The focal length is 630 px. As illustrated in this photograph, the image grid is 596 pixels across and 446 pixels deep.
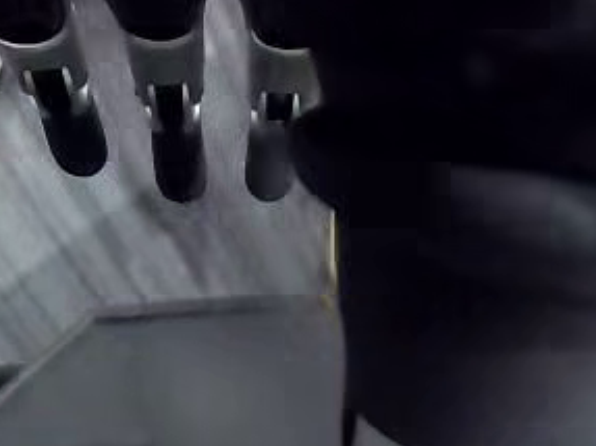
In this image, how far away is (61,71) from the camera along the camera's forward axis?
153 mm

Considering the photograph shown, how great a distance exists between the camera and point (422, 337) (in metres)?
0.06

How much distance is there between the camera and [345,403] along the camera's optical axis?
0.257 feet

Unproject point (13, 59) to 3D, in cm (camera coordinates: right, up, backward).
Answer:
(-6.4, 3.7, -14.6)

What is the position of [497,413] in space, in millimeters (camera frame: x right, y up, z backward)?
(20, -19, -62)

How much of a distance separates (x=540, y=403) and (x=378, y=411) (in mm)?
18

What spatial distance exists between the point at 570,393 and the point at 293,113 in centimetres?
12.1

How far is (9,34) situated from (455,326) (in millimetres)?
114

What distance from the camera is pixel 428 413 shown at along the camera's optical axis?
2.57 inches

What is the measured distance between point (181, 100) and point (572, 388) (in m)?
0.13

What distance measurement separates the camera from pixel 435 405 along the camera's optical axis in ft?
0.21

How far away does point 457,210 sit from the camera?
0.187 ft

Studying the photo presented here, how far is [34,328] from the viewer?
0.67 m

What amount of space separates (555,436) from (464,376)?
0.01 m

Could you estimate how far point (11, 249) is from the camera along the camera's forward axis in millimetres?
660

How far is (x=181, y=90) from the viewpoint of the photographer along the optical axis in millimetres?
168

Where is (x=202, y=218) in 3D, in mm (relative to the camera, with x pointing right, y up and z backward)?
(-129, 4, -843)

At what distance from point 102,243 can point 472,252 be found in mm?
725
